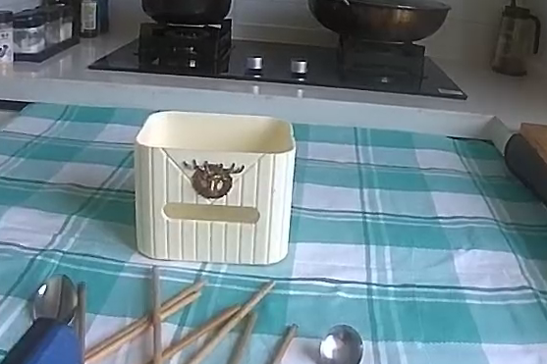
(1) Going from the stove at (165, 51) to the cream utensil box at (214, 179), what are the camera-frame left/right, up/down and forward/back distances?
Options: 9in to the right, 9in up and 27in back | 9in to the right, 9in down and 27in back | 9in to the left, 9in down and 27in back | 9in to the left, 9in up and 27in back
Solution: 9in to the right, 9in down and 27in back
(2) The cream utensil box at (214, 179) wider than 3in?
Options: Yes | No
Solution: Yes
